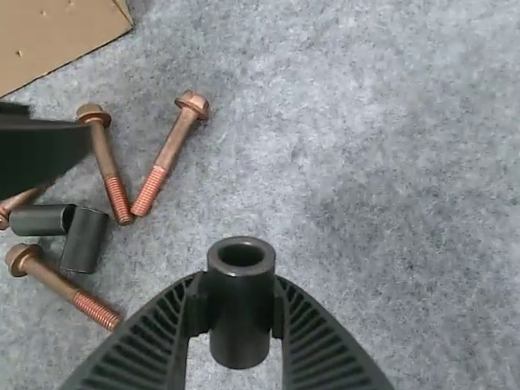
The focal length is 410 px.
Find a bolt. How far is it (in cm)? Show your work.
Pixel: (193, 105)
Endpoints: (155, 198), (197, 94)
Span in pixels = sqrt((197 - 155)^2 + (198 - 94)^2) = 112 px
Real span: about 6.3 cm
Distance = focal length * real span / span in pixels = 410 * 6.3 / 112 = 23.1 cm
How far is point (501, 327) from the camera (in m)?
0.185
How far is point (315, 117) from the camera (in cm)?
22.6
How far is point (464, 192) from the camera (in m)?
0.202
